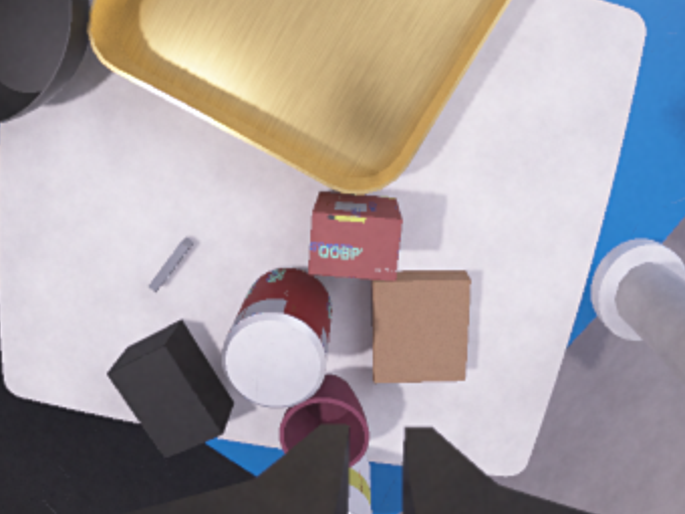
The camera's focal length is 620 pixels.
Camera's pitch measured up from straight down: 16 degrees
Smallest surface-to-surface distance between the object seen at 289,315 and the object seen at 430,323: 3 cm
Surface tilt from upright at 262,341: 90 degrees
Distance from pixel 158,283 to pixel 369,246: 19 cm
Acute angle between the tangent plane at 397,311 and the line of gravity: 90 degrees
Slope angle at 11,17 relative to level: 0 degrees
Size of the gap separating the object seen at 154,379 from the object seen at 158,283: 3 cm
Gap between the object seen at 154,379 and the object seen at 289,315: 5 cm
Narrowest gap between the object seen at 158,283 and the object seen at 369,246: 10 cm
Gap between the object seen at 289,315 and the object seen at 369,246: 2 cm
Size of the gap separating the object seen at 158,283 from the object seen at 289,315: 6 cm
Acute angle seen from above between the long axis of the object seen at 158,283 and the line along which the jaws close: 50 degrees
